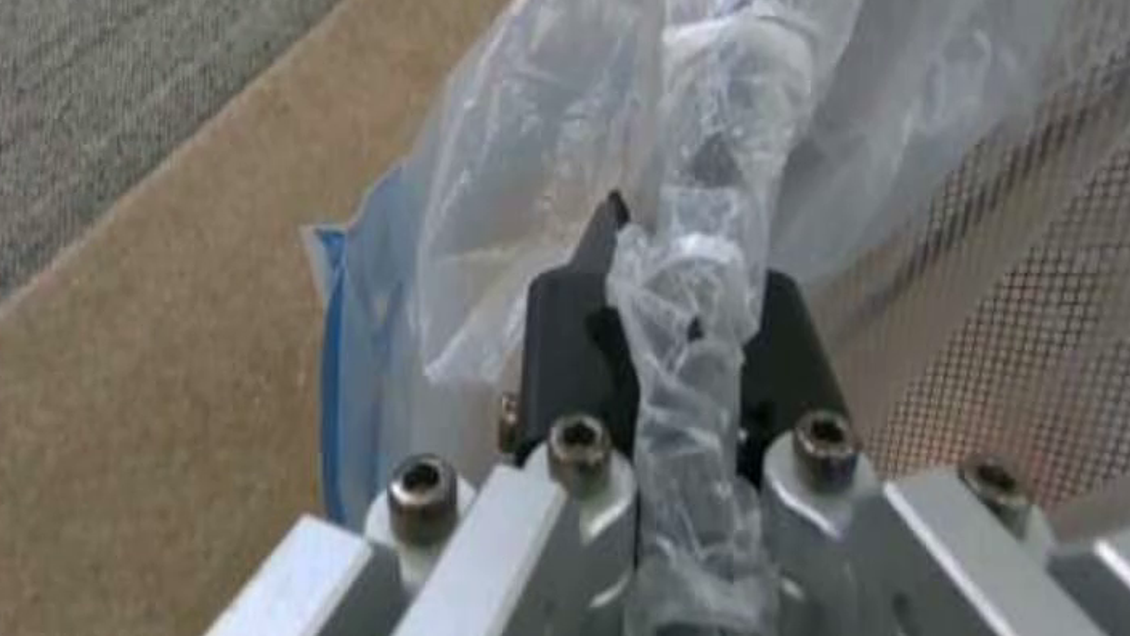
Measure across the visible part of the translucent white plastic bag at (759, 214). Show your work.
Real size: about 19.5 cm
Edge pixels: (509, 5), (1088, 489)
Size in the image = sqrt((1088 - 509)^2 + (489 - 5)^2) = 755 px
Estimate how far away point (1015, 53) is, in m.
0.166
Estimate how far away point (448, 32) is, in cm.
59.7
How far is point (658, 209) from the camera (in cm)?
11.6
